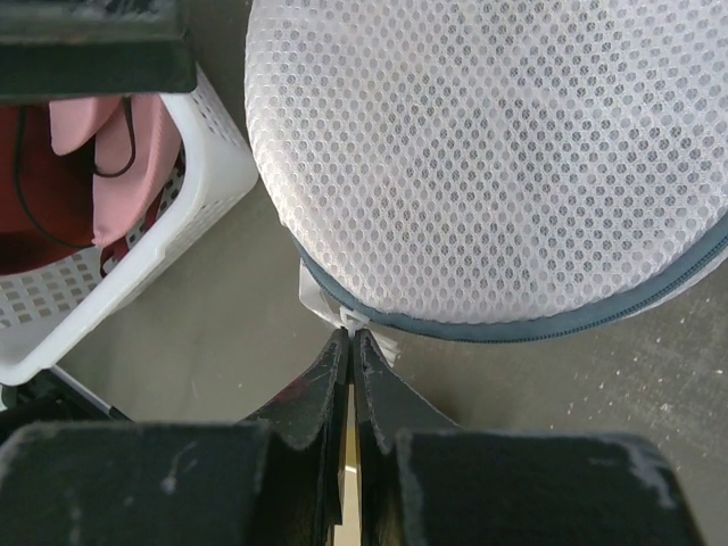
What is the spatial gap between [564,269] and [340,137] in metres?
0.073

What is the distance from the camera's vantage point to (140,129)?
0.286 metres

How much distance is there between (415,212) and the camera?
12.8cm

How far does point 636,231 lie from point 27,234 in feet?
1.245

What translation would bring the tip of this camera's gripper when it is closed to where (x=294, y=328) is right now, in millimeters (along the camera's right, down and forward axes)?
(-49, 18, 185)

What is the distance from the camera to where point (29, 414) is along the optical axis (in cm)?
41.3

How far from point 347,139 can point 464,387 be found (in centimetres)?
20.4

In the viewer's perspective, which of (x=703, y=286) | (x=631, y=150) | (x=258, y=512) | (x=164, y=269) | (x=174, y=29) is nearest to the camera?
(x=258, y=512)

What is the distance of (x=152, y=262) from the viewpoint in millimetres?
239

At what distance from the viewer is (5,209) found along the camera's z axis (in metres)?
0.309

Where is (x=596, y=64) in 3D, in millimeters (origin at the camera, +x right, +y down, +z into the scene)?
(61, -56, 116)

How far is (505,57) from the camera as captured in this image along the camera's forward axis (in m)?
0.122

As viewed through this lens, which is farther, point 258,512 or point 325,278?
point 325,278

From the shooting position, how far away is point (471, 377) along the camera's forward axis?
283 mm

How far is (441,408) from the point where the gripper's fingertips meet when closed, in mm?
169

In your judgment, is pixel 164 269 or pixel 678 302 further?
pixel 164 269

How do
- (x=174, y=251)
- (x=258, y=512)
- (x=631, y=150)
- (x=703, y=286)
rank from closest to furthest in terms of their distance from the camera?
1. (x=258, y=512)
2. (x=631, y=150)
3. (x=703, y=286)
4. (x=174, y=251)

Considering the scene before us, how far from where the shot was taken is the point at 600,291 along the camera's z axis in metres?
0.117

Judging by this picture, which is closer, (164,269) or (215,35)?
(215,35)

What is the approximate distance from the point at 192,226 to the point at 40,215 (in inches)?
4.43

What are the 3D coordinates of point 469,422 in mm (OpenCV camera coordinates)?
(68, 94, 288)

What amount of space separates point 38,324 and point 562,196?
1.278ft

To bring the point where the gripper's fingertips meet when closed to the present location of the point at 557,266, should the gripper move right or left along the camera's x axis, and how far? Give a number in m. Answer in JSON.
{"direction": "right", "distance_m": 0.056}

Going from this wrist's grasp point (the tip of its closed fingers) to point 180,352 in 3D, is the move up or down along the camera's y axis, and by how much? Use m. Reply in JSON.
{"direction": "down", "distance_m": 0.045}

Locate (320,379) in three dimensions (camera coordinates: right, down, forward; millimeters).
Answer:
(-10, 23, 99)

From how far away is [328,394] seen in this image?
8.9cm

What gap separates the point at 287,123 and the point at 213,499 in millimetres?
121
